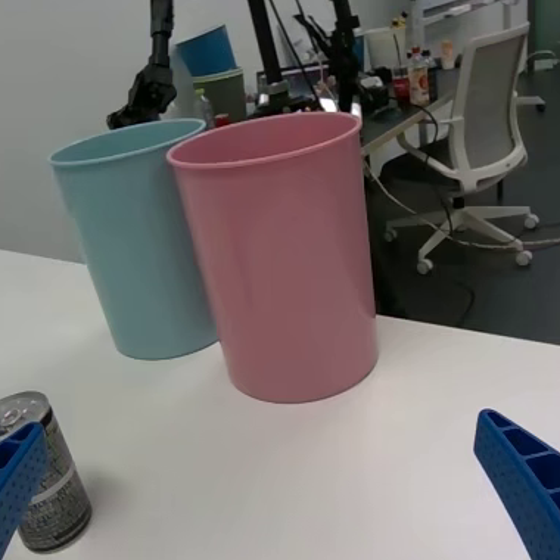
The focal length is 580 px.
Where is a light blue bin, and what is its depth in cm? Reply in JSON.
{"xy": [134, 238], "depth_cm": 56.0}
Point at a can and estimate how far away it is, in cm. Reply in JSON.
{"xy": [61, 506], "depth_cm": 40.0}
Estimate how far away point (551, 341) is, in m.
1.938
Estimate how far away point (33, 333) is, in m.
0.729
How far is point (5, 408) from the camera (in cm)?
39.8
